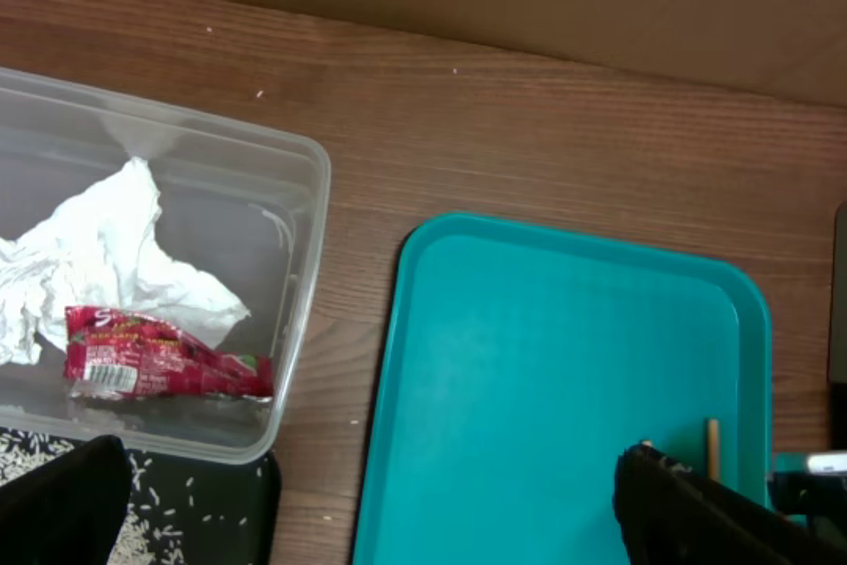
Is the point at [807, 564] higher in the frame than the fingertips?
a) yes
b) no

b

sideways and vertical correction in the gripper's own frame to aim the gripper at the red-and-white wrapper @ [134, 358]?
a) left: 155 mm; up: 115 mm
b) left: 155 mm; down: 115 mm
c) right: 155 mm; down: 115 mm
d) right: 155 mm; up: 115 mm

b

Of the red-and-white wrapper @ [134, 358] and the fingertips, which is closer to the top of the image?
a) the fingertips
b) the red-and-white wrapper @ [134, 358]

b

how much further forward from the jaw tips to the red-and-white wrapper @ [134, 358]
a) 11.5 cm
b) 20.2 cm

b

